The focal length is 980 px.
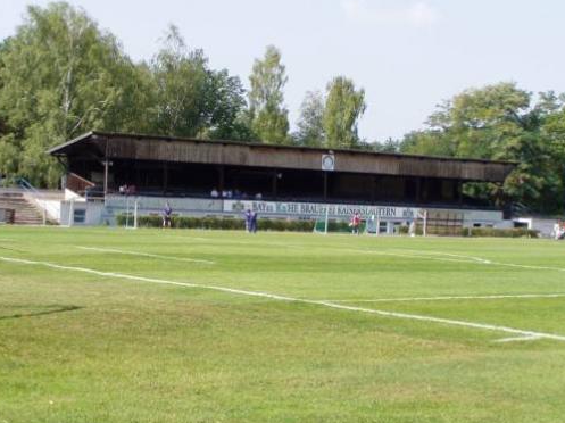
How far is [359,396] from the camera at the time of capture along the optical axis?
9.14m

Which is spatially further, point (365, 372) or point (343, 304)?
point (343, 304)

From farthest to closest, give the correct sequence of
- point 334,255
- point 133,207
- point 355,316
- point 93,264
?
1. point 133,207
2. point 334,255
3. point 93,264
4. point 355,316

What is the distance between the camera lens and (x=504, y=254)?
134ft

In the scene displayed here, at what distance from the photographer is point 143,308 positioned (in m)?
14.7

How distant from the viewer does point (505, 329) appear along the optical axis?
14692 mm

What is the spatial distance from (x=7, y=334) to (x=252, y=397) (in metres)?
3.86

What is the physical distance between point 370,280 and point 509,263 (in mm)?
11792

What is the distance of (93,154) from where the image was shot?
78.4 m

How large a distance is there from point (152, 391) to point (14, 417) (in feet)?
5.07

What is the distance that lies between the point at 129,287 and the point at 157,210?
189 ft

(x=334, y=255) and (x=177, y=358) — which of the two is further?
(x=334, y=255)

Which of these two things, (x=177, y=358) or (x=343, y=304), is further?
(x=343, y=304)

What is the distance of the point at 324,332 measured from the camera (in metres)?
13.4

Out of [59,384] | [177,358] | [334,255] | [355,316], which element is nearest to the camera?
[59,384]

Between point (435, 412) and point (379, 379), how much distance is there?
1.56m

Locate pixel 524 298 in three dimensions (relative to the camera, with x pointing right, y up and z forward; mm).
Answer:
(4844, -1740, 19810)

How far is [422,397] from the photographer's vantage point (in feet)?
30.2

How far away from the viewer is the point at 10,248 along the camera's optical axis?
3013 cm

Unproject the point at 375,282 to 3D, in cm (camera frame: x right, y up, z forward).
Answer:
(212, -162, 2250)

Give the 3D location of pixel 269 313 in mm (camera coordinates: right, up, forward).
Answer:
(-192, -1560, 15103)

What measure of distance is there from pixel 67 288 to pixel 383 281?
8313 millimetres

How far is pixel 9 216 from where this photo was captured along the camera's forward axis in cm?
6602
